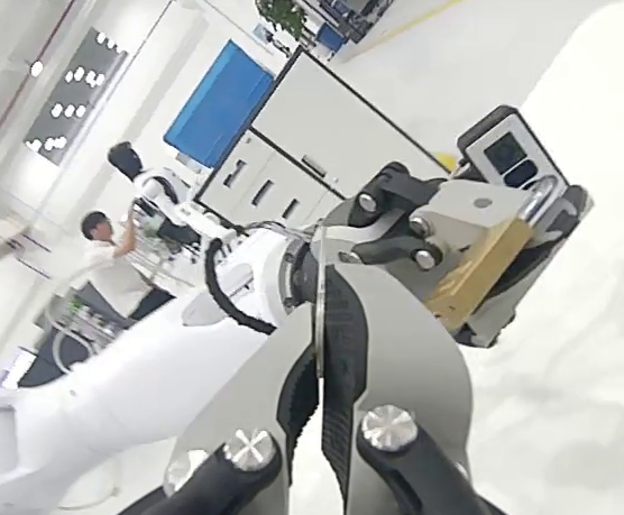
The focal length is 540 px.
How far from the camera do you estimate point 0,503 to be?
0.405 metres

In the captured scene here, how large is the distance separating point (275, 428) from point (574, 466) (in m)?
0.268

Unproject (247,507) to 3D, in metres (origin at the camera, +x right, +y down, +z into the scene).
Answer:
(-0.011, 0.042, 0.088)

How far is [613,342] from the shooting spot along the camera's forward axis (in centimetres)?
33.0

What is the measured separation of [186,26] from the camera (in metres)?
6.791

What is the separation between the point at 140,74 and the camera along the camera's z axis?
672.8 centimetres

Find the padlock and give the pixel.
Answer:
[483, 260]

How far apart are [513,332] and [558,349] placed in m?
0.049

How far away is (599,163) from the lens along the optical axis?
0.449 metres

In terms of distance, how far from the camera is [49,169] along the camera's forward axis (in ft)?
22.415

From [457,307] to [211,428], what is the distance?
0.433 ft

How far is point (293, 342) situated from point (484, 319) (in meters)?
0.125

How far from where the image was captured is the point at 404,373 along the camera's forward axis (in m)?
0.104

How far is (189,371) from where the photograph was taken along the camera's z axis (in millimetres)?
412

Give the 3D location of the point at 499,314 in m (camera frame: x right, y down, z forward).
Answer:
(0.079, 0.023, 0.225)
